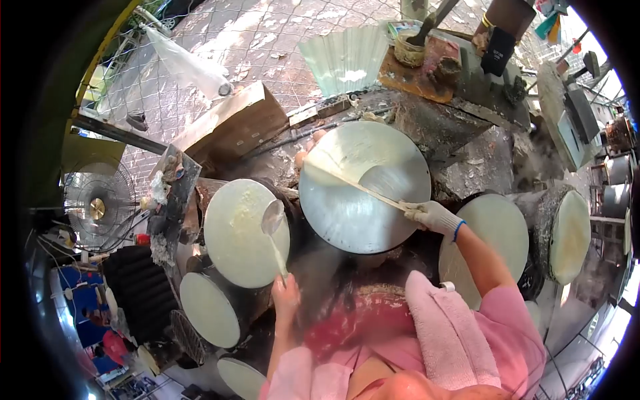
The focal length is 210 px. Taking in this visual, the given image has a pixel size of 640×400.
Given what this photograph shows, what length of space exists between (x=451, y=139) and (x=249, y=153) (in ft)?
4.658

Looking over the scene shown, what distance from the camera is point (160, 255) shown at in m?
0.718

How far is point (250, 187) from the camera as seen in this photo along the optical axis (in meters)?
0.648

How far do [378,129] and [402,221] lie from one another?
28.1 centimetres

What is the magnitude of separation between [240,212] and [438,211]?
0.608 metres

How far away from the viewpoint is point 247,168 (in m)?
1.513

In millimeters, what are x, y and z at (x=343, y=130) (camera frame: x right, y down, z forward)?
(24, -250, 591)

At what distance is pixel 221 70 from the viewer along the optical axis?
0.781m

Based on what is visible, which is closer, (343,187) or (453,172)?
(343,187)

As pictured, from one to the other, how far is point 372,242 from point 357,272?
31.09 inches

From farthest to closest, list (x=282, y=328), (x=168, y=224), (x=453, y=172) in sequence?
(x=453, y=172)
(x=168, y=224)
(x=282, y=328)

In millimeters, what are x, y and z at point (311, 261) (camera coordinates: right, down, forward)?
(-170, 340, 1400)

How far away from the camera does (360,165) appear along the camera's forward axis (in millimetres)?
567

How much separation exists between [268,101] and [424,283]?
1.464 meters

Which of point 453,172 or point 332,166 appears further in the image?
point 453,172

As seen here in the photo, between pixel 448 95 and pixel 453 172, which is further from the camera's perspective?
pixel 453 172

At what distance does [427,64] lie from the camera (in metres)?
0.422

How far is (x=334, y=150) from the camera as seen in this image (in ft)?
1.960

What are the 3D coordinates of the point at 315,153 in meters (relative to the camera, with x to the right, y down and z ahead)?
(-0.060, -0.180, 0.601)

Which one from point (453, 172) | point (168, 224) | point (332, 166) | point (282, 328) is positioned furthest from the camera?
point (453, 172)

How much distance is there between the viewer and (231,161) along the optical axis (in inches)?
59.07

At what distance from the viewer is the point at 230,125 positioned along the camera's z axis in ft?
4.368

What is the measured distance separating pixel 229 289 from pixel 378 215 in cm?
63.3
